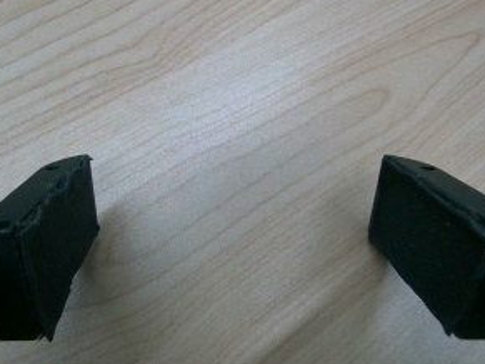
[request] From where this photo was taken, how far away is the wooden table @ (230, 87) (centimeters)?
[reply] ~12.4 cm.
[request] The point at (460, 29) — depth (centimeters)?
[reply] ~14.5 cm.
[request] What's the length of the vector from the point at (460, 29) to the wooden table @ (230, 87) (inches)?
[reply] ~3.6 in.
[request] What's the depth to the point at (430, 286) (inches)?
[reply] ~3.0 in.
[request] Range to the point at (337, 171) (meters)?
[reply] ~0.114 m.
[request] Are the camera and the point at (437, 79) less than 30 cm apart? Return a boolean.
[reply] True
